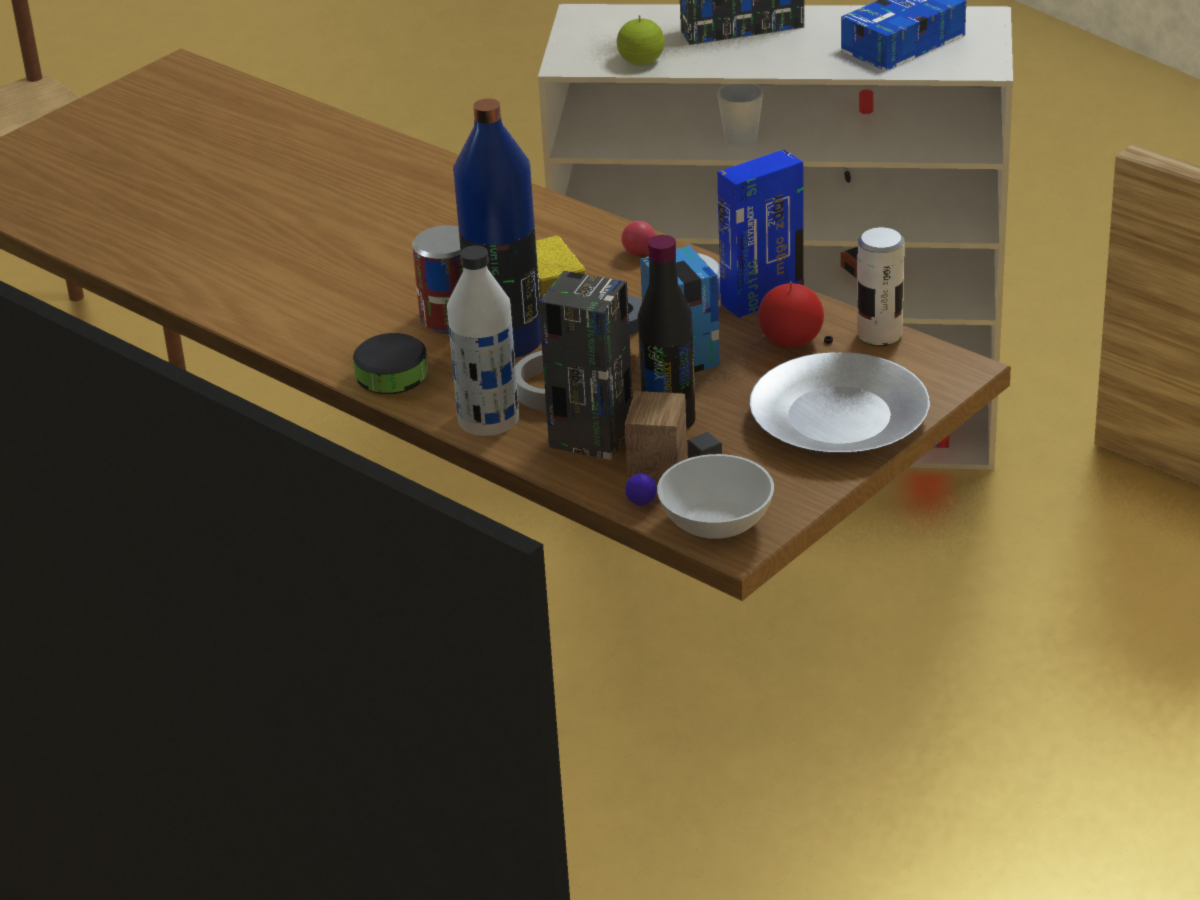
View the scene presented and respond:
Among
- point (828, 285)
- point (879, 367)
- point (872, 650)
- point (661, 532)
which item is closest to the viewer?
point (661, 532)

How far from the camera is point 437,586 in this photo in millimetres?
2462

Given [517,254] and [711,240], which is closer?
[517,254]

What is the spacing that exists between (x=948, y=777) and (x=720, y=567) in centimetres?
111.8

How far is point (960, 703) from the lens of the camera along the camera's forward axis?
3.815 metres

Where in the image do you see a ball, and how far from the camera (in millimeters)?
(640, 489), 2763 millimeters

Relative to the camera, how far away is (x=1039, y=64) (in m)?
5.487

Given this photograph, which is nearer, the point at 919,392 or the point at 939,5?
the point at 919,392

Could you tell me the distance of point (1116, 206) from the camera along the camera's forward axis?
4065mm

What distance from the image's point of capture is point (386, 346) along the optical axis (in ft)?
9.863

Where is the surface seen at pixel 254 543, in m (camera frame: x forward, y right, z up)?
(2.650, -0.354, -0.096)

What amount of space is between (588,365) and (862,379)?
1.141 feet

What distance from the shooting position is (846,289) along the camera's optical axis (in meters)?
4.226

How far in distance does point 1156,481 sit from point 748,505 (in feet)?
5.462

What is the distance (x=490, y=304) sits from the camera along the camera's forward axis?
2.822m

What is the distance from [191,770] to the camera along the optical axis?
2.985m

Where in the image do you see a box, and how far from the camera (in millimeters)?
[586,363], 2794 millimeters

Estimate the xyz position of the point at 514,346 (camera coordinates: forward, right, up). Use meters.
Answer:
(3.028, -0.100, 0.121)

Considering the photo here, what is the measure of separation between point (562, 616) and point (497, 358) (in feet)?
4.034
